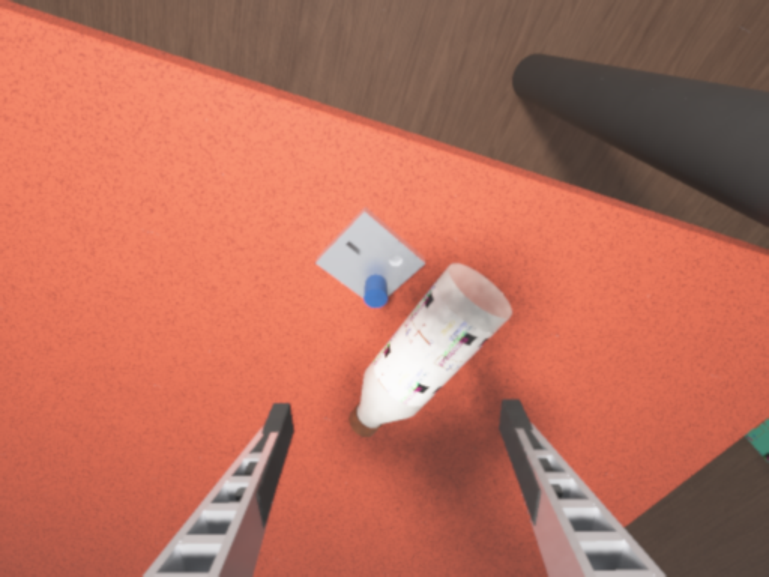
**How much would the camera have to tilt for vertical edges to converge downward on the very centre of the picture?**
34°

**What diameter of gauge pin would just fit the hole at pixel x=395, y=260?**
0.010m

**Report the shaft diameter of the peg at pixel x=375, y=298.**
0.018m

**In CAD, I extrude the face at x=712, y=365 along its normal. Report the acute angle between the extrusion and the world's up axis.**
0°

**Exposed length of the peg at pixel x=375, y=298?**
0.020m

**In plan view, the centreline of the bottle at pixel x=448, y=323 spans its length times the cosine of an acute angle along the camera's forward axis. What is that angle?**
31°

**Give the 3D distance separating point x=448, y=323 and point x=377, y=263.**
0.070m

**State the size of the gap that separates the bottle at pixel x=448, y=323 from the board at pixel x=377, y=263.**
0.015m

